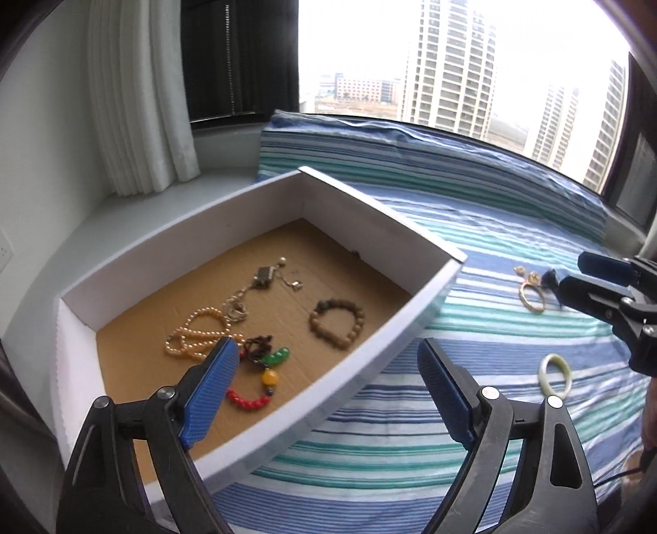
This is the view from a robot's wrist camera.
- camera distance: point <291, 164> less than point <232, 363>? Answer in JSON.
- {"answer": false}
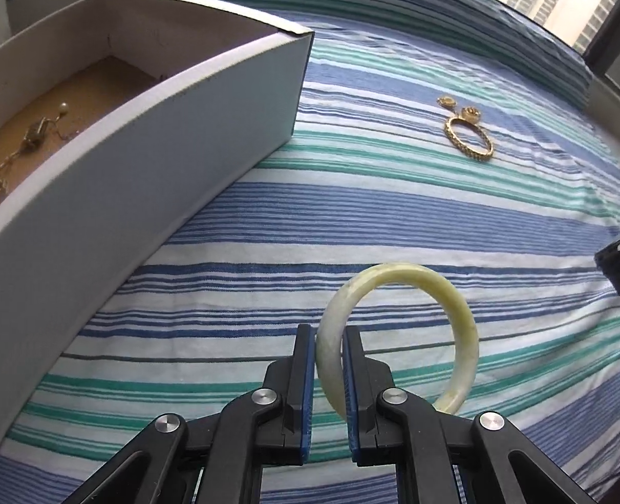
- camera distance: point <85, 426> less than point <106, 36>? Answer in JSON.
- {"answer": true}
